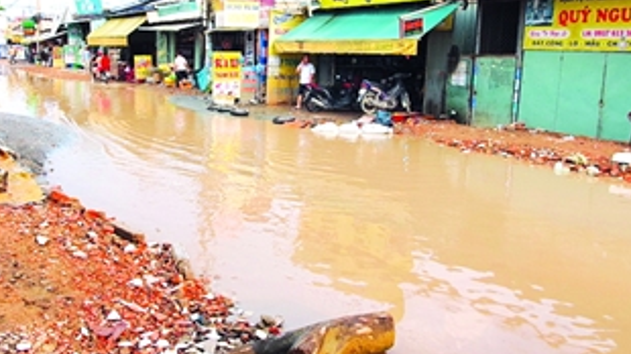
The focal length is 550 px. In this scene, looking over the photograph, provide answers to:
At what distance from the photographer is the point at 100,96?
20.2 m

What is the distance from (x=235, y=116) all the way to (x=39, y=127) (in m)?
5.23

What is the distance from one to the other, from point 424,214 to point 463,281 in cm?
206

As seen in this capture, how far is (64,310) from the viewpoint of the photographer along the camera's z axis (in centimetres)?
378

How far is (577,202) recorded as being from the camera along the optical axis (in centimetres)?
801

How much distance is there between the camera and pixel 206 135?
12673mm

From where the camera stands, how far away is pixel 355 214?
7133mm

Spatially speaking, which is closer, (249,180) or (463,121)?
(249,180)

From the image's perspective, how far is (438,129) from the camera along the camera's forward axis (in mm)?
13520

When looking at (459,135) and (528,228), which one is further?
(459,135)

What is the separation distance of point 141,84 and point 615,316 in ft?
79.5

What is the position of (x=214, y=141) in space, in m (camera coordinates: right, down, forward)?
(-2.25, -0.82, 11.95)

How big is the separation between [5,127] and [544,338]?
40.8 feet

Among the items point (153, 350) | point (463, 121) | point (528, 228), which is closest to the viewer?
point (153, 350)

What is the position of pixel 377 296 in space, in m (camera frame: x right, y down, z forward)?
(0.50, 0.97, 4.89)

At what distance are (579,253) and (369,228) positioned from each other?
218 cm

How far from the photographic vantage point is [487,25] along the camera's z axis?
45.8ft

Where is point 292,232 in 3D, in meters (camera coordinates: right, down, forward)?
(-0.29, 0.60, 6.37)

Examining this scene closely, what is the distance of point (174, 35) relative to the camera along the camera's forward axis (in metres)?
26.6

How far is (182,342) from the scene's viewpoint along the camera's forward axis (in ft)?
12.0

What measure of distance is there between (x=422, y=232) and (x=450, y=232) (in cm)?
33

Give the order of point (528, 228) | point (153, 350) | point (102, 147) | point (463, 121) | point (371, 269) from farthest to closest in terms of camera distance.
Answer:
point (463, 121) > point (102, 147) > point (528, 228) > point (371, 269) > point (153, 350)

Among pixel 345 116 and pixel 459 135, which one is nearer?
pixel 459 135
